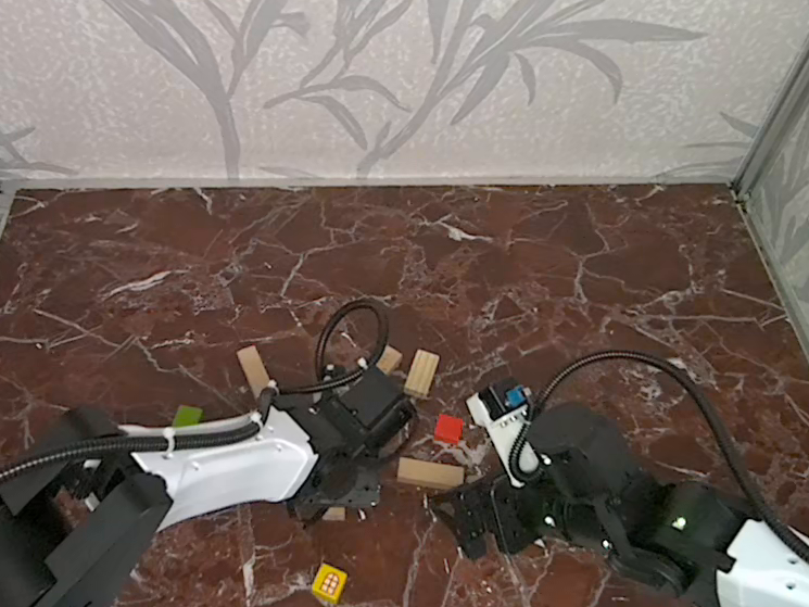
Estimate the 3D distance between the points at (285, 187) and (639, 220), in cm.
54.1
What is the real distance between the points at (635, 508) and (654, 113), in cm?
75.2
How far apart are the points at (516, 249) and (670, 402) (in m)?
0.296
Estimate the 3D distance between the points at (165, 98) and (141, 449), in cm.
74.4
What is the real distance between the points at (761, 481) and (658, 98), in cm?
55.2
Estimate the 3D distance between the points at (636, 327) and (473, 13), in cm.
47.4
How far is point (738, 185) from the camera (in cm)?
127.0
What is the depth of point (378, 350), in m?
0.770
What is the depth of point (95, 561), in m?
0.463
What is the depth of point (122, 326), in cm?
107.8
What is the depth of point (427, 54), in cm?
111.5
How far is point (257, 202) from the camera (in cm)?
122.3
